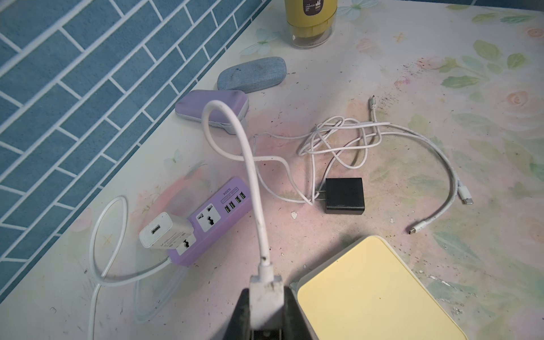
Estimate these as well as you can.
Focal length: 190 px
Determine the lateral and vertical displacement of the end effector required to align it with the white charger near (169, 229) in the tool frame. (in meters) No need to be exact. 0.13 left and 0.08 down
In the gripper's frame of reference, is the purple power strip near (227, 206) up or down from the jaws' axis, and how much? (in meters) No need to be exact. 0.08 down
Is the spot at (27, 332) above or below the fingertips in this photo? below
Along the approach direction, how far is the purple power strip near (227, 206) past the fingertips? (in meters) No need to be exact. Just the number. 0.19
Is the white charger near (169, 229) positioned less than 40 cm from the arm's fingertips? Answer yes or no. yes
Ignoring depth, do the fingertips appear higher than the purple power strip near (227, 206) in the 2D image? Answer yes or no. no
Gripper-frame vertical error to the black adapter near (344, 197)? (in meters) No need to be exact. 0.05 down
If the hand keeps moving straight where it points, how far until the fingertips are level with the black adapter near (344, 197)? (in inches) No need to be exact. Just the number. 7
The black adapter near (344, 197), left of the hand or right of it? right
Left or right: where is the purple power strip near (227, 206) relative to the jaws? left
